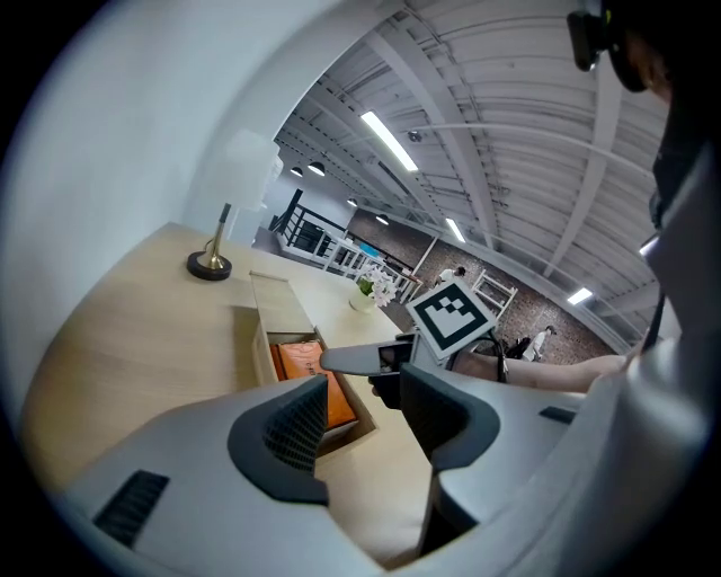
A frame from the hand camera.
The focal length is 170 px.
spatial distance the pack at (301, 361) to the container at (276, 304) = 0.5 ft.
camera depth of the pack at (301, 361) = 0.8 ft.
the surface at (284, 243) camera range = 11.1 ft.
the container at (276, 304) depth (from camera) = 1.1 ft.
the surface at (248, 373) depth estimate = 0.8 ft.
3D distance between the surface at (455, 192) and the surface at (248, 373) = 14.1 ft.
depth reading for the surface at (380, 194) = 15.9 ft.
